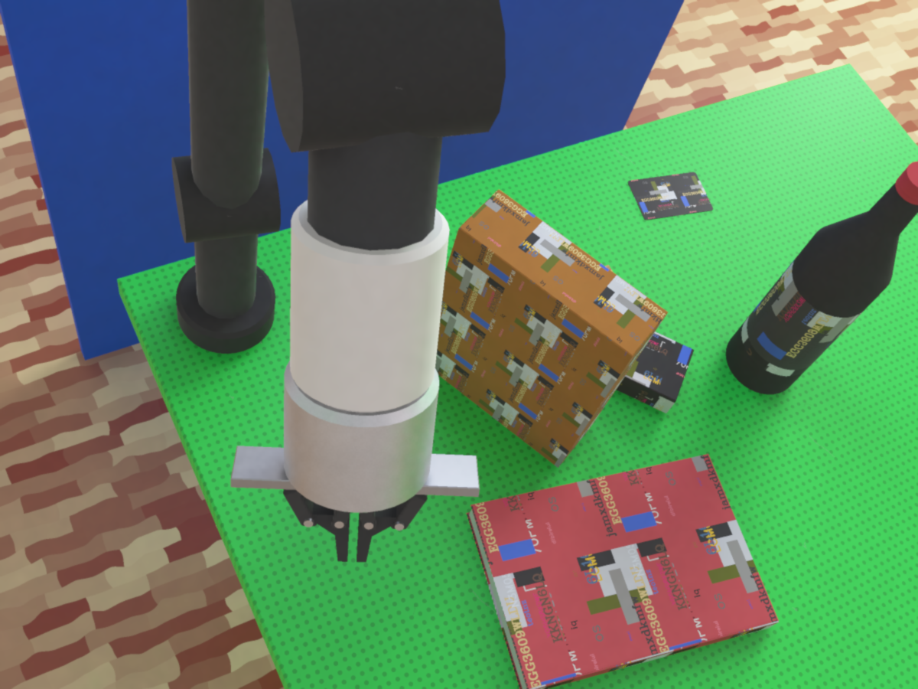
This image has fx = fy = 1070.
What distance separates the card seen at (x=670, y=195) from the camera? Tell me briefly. Approximately 1.177 meters.
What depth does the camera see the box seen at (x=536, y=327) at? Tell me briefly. 0.858 meters, roughly.
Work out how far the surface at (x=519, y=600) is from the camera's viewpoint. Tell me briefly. About 0.895 meters from the camera.
